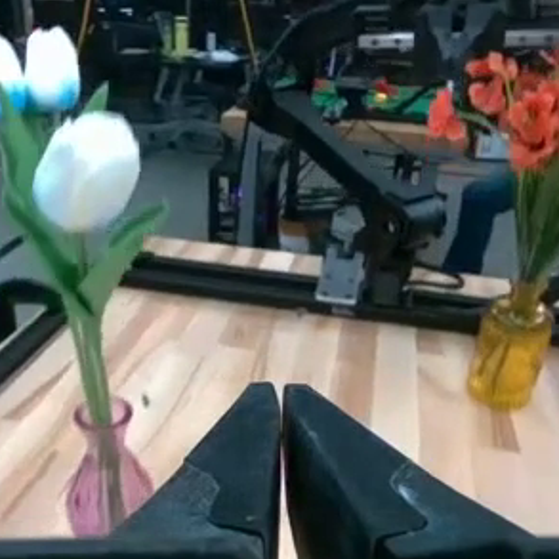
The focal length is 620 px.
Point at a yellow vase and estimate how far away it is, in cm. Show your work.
Pixel: (517, 321)
Edge pixels: (497, 406), (528, 282)
Size in the image = √((528 - 497)² + (406 - 282)²) = 128 px
Real size ≈ 12.6 cm
Depth = focal length × real size / size in the image = 620 × 12.6 / 128 = 61.0 cm
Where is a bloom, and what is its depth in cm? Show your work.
Pixel: (86, 176)
Edge pixels: (61, 226), (116, 115)
Size in the image = √((116 - 61)² + (226 - 115)²) = 124 px
Real size ≈ 4.4 cm
Depth = focal length × real size / size in the image = 620 × 4.4 / 124 = 22.0 cm
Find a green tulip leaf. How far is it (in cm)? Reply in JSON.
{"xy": [103, 279], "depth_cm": 27.2}
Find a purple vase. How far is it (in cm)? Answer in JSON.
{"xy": [111, 481], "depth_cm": 40.7}
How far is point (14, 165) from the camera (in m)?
0.356
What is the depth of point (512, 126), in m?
0.454
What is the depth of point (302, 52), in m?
0.764
